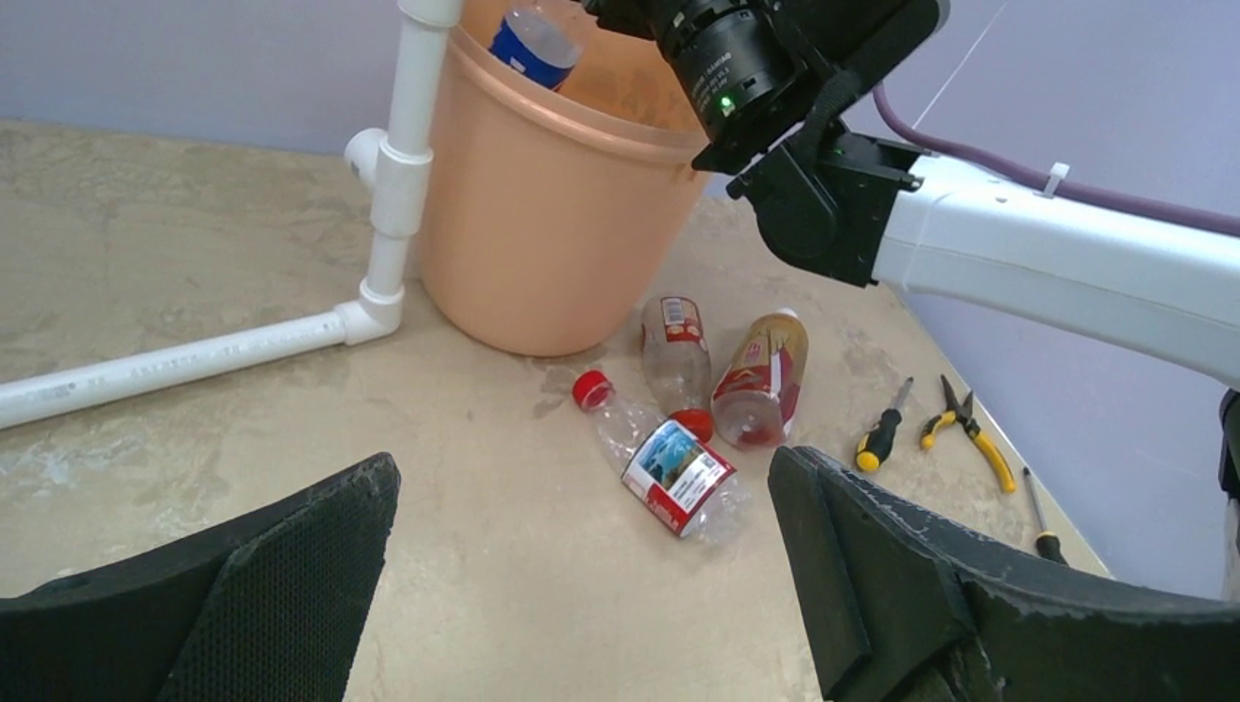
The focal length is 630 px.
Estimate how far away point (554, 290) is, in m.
0.48
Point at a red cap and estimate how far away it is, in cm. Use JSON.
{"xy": [591, 380], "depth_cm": 53.1}
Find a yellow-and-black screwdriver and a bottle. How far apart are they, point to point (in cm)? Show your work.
Yellow-and-black screwdriver: pixel (876, 445), depth ≈ 61.3 cm
Bottle: pixel (677, 476), depth ≈ 47.1 cm
Offset in the image plane ≈ 20.6 cm
Depth offset = 61.3 − 47.1 = 14.2 cm
Straight-line distance = √(offset in the image plane² + depth offset²) = √(20.6² + 14.2²) = 25.0 cm
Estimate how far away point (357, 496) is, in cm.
12.0
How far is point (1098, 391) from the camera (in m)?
0.71
